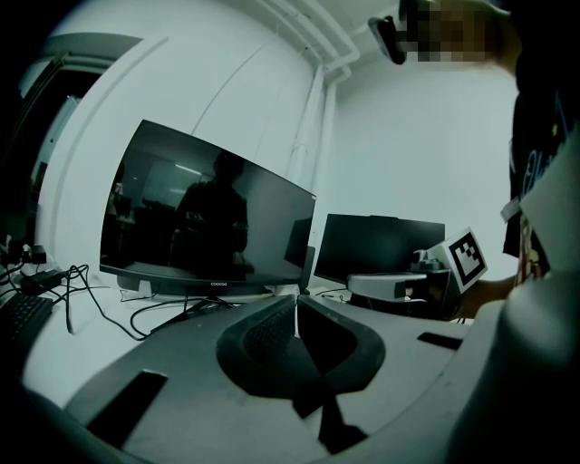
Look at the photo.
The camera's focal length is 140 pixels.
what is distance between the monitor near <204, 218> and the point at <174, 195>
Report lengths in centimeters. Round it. 9
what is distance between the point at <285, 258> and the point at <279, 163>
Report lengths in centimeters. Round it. 54
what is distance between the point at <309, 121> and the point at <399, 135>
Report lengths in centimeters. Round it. 64
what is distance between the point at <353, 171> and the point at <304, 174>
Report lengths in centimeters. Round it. 37
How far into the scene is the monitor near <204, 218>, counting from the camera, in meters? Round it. 0.31
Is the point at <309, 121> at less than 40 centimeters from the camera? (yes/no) No.
